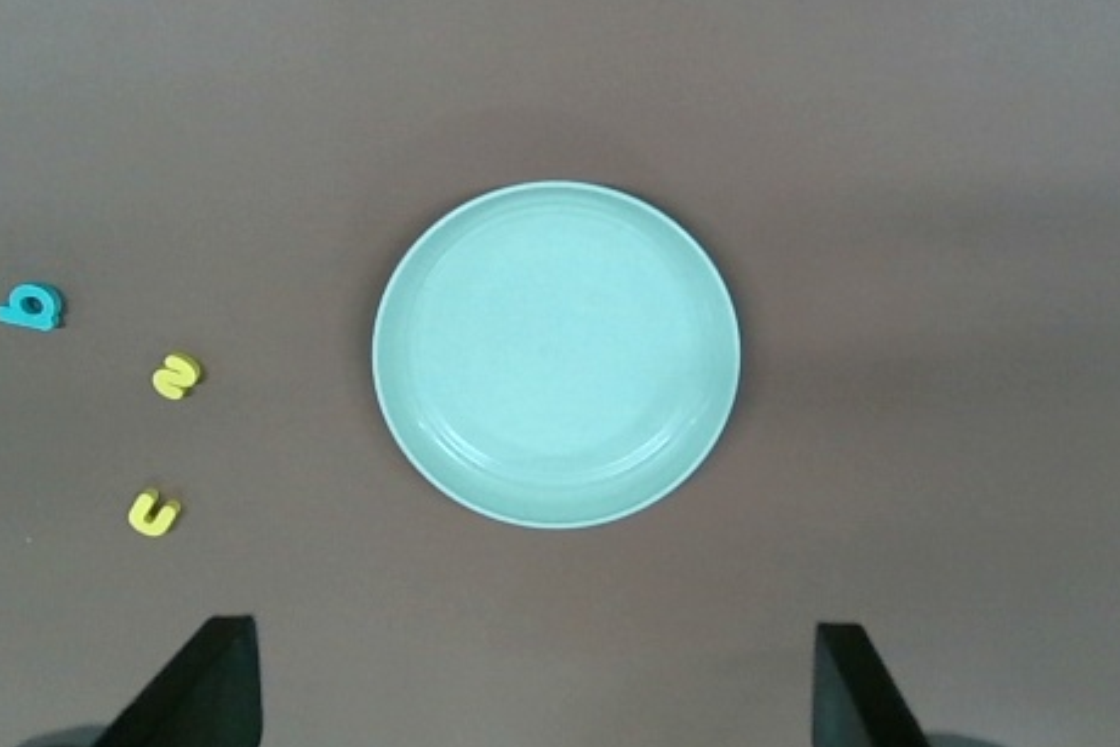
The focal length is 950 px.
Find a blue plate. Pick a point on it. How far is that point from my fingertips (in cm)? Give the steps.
Where the fingertips would meet: at (545, 643), depth ≈ 16.4 cm
Blue plate: at (556, 327), depth ≈ 52.6 cm
Ahead = object depth - fingertip depth = 52.6 - 16.4 = 36.2 cm
Right of the fingertips ≈ -1.8 cm
Down from the fingertips ≈ -4.5 cm
Total distance = √(ahead² + right² + down²) = √(36.2² + (-1.8)² + (-4.5)²) = 36.5 cm
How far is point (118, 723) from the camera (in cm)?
11.6
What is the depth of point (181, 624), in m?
0.57
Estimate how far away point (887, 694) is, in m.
0.12
